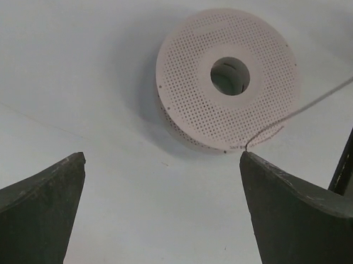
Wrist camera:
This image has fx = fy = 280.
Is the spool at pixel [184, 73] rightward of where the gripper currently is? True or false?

true

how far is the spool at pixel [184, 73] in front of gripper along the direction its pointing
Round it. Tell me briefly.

Approximately 0.20 m.

